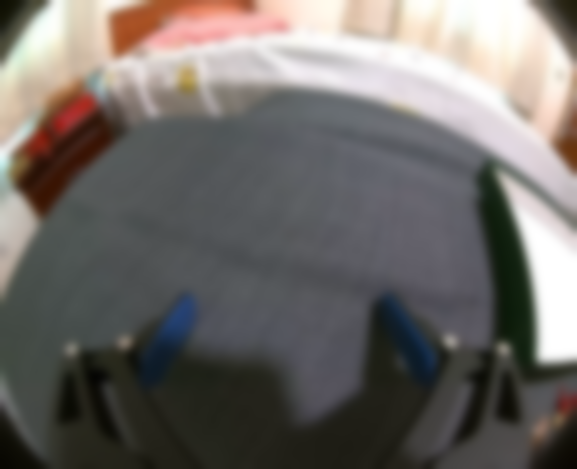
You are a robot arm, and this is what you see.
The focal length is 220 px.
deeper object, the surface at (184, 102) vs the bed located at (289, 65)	surface at (184, 102)
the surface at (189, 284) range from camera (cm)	11.6
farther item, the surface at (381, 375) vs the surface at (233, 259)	surface at (233, 259)
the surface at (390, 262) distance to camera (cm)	12.6
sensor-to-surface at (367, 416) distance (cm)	7.5
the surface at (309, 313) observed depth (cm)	10.8
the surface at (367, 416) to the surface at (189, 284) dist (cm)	11.9
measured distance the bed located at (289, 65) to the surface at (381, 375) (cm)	51.0
